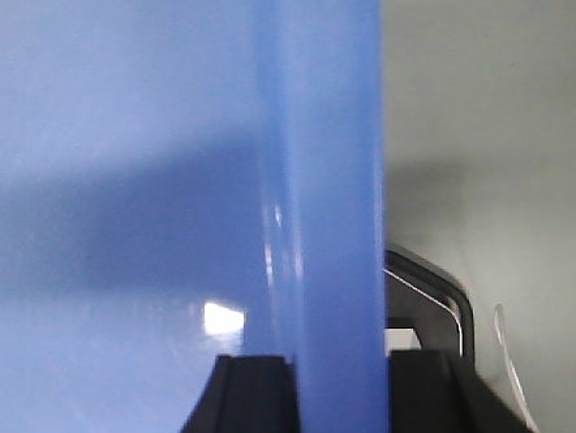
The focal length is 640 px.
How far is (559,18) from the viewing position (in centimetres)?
90.1

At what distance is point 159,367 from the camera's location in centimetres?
17.4

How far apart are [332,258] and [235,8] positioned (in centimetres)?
7.3

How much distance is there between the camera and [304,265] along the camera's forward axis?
10.3 centimetres

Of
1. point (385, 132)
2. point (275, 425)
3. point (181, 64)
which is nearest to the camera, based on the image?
point (275, 425)

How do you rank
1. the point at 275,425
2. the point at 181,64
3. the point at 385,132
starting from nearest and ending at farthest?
1. the point at 275,425
2. the point at 181,64
3. the point at 385,132

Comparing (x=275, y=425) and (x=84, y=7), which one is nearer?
(x=275, y=425)

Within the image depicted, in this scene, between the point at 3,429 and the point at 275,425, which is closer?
the point at 275,425

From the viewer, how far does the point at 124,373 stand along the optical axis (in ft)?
0.574

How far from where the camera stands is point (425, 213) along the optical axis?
1.028 metres

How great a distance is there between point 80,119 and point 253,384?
0.091m

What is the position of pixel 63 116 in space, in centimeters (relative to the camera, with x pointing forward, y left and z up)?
(16.3, 5.5, 2.4)

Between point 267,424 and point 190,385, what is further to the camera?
point 190,385

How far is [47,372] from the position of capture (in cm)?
17.6

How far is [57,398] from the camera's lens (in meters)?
0.177

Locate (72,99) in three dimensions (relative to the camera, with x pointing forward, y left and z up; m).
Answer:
(0.161, 0.052, 0.028)

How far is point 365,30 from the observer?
0.093 metres

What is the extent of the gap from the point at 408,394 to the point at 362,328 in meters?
0.012

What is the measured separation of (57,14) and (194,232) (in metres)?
0.060

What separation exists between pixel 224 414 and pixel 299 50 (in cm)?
5.5

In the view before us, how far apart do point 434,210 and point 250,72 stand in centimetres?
89.5

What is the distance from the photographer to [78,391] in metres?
0.176

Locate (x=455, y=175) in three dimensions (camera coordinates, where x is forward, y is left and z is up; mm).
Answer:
(964, -254, 63)
